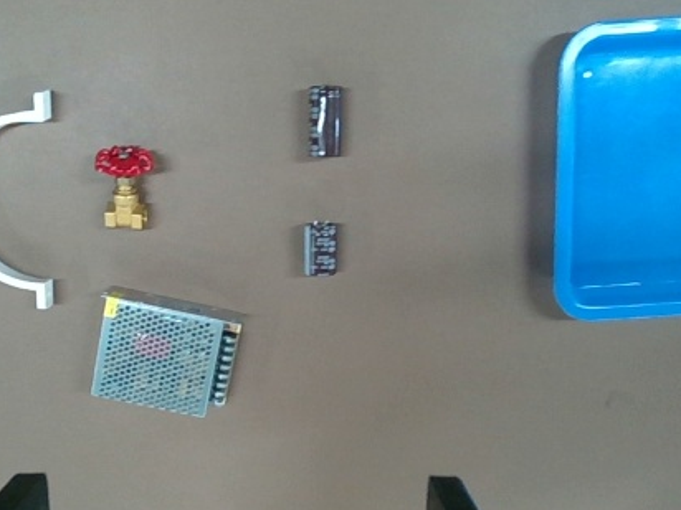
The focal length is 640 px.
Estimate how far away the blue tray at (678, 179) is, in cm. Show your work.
Actual span: about 26.1 cm
Edge pixels: (677, 18), (677, 314)
Span in pixels = 314 - 18 = 296 px
Distance = focal length * actual span / span in pixels = 640 * 26.1 / 296 = 56.4 cm
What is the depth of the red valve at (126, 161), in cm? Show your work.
Actual span: about 4.8 cm
Edge pixels: (96, 161), (152, 161)
Span in pixels = 152 - 96 = 56 px
Distance = focal length * actual span / span in pixels = 640 * 4.8 / 56 = 54.9 cm
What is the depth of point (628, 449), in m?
0.655
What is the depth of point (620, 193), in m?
0.597
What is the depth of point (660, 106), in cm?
58.0
